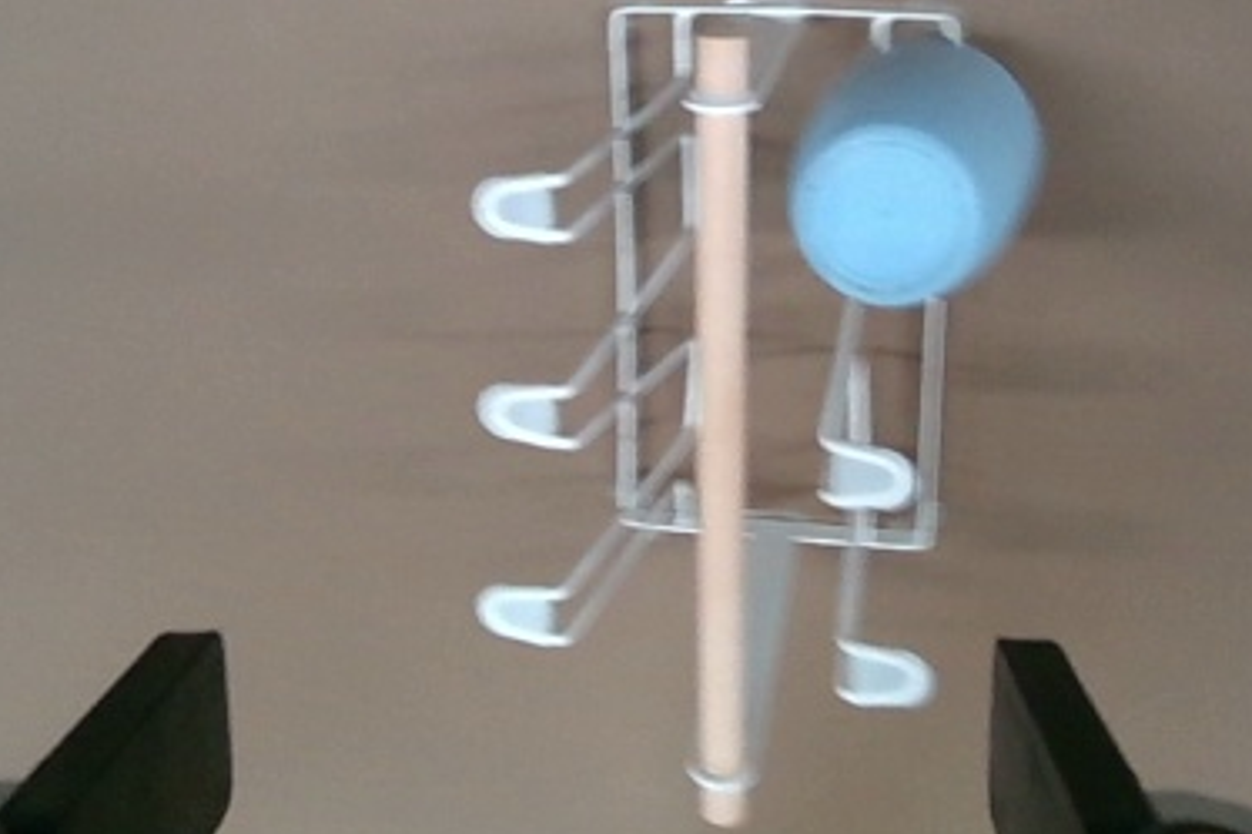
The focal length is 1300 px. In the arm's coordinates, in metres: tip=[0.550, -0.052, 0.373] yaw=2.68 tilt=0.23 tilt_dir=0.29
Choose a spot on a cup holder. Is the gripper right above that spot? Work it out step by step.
Cup holder: at (724, 279)
Where the gripper would land: (819, 155)
Error right in the picture ≈ -0.014 m
Error up in the picture ≈ -0.001 m
Picture right, in the arm's axes = (cos(yaw), sin(yaw)) = (cos(2.68), sin(2.68)) = (-0.895, 0.445)
Picture up, in the arm's axes = (-sin(yaw), cos(yaw)) = (-0.445, -0.895)
Move = error right × picture right + error up × picture up = -0.014 × (-0.895, 0.445) + (-0.001) × (-0.445, -0.895) = (0.013, -0.005) m
Target = tip + move = (0.550, -0.052) + (0.013, -0.005) = (0.563, -0.057) m
Distance to move = √(0.013² + (-0.005)²) = 0.014 m
Lined up (within 0.02 m)? 0.014 < 0.02, so yes
